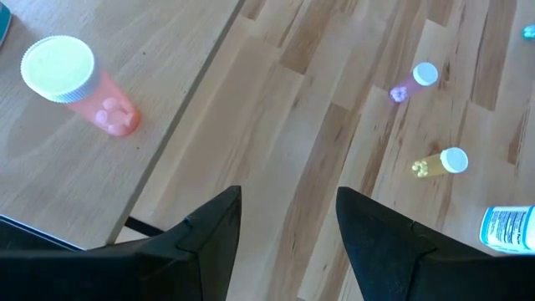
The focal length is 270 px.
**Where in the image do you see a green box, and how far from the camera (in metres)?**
Green box not visible.

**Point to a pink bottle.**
(75, 84)

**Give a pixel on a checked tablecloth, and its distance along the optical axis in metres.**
Checked tablecloth not found.

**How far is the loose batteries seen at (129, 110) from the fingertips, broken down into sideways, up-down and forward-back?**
No loose batteries visible.

